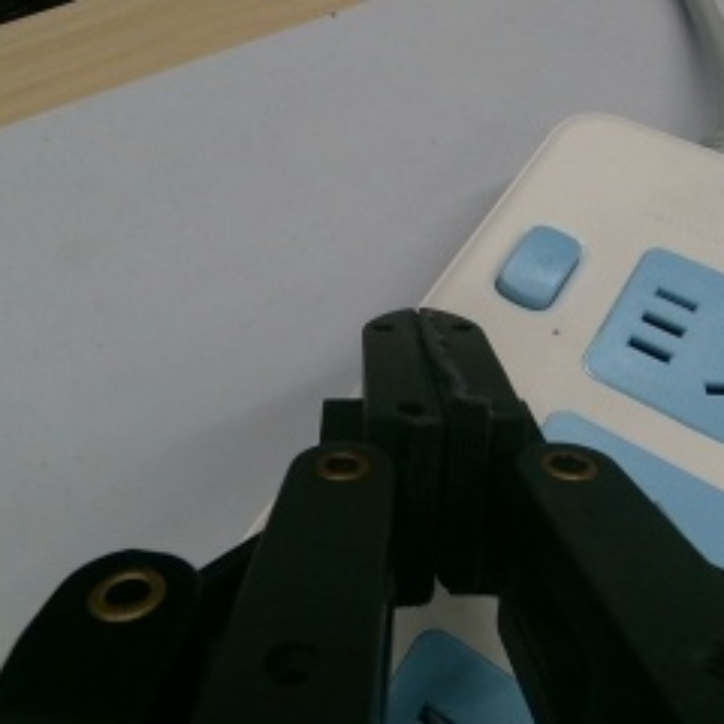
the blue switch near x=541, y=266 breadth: 0.4 inches.
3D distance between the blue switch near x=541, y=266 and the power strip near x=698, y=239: 1.3 inches.
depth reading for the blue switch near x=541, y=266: 4.9 inches.
